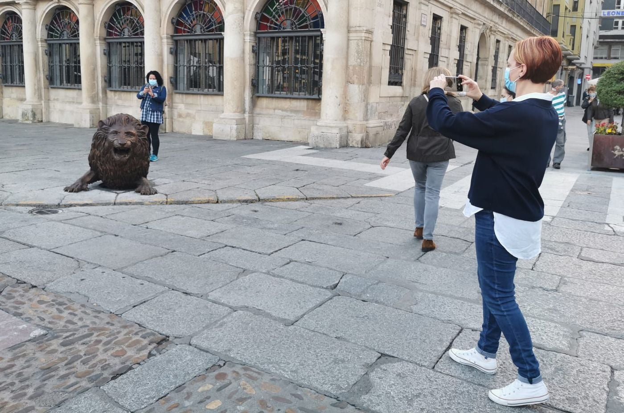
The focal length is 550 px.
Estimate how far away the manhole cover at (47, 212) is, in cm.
647.7
